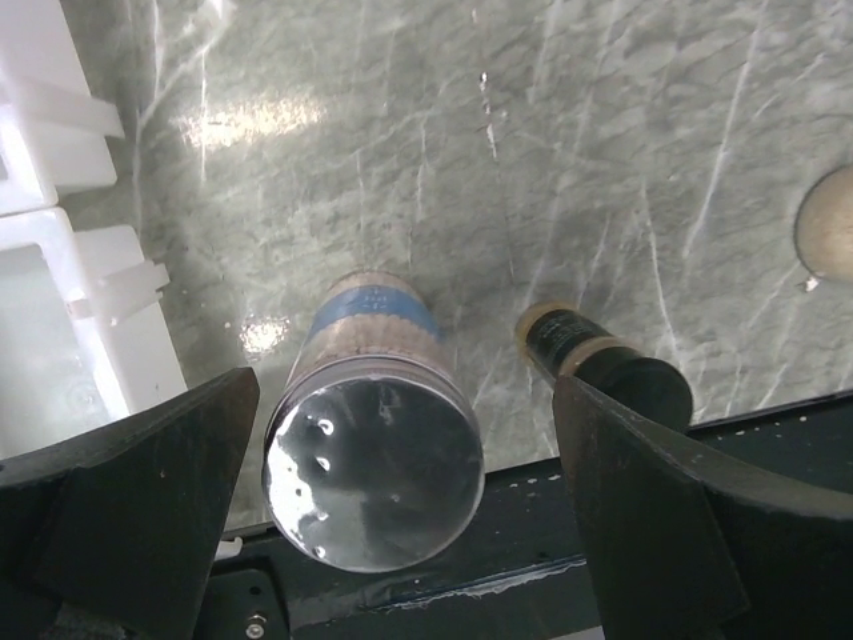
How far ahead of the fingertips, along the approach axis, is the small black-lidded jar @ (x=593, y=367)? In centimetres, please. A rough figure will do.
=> The along-axis distance from the fingertips to the small black-lidded jar @ (x=593, y=367) works out to 3 cm.
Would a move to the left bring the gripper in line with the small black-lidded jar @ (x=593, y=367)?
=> No
